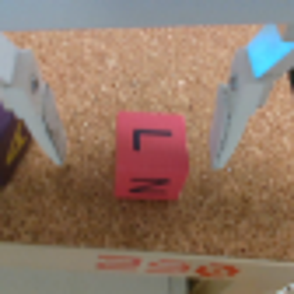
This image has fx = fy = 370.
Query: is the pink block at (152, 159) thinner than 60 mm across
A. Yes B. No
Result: A
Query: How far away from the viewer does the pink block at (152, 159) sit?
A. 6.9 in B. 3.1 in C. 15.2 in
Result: A
